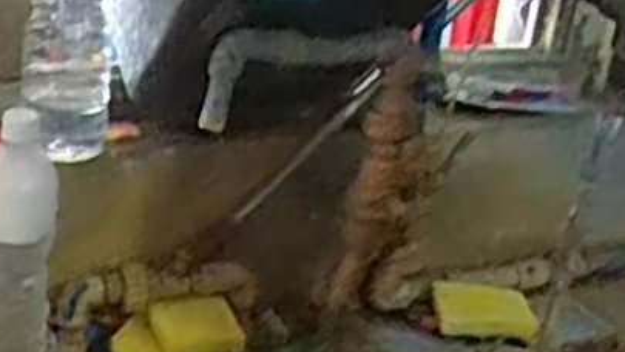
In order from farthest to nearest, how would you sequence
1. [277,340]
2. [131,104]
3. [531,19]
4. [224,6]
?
[531,19], [277,340], [131,104], [224,6]

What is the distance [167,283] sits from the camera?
1172 mm

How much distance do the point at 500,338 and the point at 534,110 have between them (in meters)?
0.328

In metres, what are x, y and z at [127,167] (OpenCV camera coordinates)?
(-0.183, -0.008, 1.188)

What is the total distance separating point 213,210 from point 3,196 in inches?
8.93

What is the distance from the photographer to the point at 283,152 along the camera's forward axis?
49.81 inches

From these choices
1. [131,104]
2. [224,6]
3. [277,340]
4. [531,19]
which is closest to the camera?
[224,6]

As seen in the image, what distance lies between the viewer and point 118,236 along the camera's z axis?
47.62 inches

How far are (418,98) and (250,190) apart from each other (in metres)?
0.238

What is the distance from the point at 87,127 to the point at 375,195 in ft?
0.949

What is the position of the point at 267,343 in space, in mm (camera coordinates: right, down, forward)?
(-52, 195, 1409)

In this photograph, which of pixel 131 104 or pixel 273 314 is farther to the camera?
pixel 273 314

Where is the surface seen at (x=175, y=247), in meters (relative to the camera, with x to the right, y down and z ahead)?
(-0.136, 0.071, 1.189)

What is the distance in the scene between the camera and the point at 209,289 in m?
1.255

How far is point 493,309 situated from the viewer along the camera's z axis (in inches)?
59.20

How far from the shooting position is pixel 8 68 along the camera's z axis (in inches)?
45.54

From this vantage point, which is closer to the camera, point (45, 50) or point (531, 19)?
point (45, 50)

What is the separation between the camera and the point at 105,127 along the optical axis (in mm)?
1149

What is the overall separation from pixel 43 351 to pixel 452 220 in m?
0.732

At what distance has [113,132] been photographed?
3.916 feet

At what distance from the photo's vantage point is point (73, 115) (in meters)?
1.141

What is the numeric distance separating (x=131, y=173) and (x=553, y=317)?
2.314 ft
